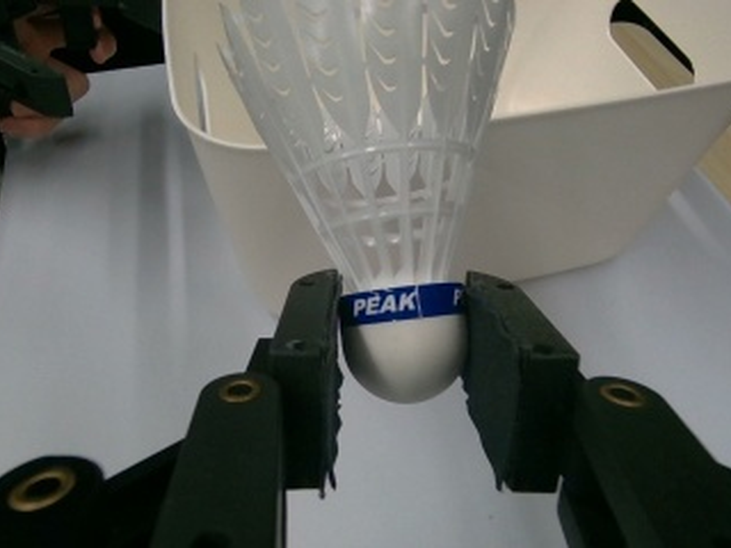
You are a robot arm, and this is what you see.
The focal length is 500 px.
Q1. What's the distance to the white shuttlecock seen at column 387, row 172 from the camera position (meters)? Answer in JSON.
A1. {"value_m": 0.086}

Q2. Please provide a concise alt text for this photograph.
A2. A black gripper holds a white shuttlecock with a blue band in front of a cream-coloured bin.

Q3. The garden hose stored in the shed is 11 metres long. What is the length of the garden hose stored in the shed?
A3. The garden hose is 11 metres long.

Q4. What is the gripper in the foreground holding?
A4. A white shuttlecock

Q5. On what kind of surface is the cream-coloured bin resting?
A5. The bin is resting on a smooth, pale surface.

